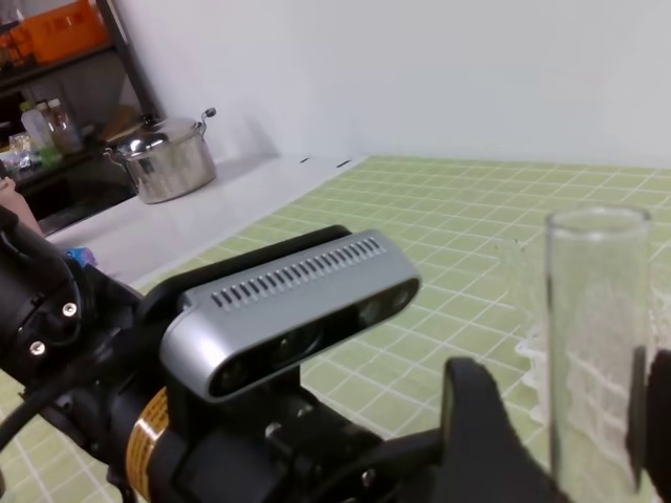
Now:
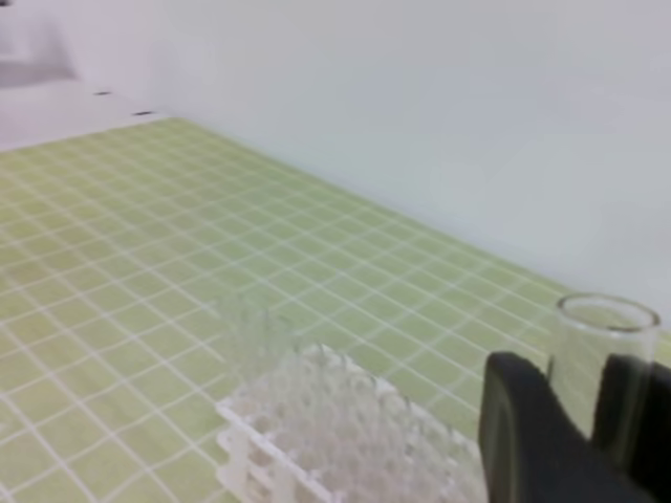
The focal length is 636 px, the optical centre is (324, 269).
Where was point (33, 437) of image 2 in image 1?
[361, 420]
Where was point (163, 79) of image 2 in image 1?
[352, 127]
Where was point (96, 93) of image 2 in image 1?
[300, 161]
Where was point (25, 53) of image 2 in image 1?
[233, 151]
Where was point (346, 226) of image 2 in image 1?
[568, 192]
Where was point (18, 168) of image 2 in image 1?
[265, 234]
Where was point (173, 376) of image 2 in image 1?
[456, 352]
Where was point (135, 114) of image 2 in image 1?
[339, 166]
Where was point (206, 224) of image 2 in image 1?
[433, 230]
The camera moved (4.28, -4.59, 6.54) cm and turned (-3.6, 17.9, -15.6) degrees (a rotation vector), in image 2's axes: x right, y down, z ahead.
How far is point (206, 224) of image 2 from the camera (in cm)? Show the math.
Same point in image 1: (433, 230)
Lens distortion: small
Without the rotation = (433, 230) rotated by (3.6, -17.9, 15.6) degrees = (247, 194)
Parallax in x = 247 − 206 = 41 px
Pixels from centre = 247 − 324 = -77 px
Depth = (focal length × move right − pixels from centre × move ahead) / parallax = (636 × 4.28 − (-77) × 6.54) / 41 = (2722.08 − (-503.58)) / 41 = 3225.66 / 41 = 78.7 cm
